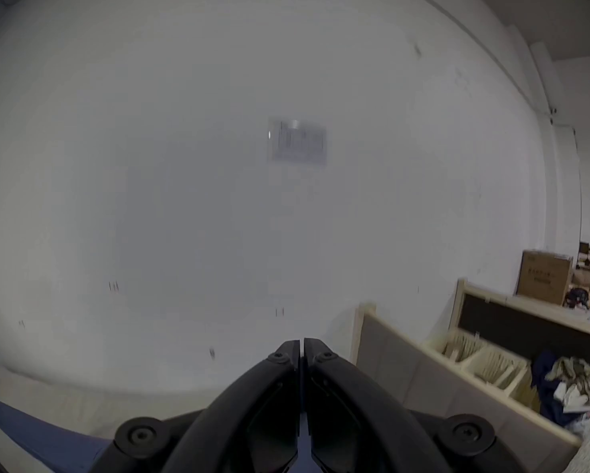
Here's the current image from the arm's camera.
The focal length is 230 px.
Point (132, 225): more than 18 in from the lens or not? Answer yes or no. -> yes
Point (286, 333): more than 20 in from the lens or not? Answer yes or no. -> yes
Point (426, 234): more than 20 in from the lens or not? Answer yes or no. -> yes
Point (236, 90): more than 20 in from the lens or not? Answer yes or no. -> yes
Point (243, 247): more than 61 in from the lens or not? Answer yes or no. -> no
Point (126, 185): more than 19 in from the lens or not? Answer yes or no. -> yes
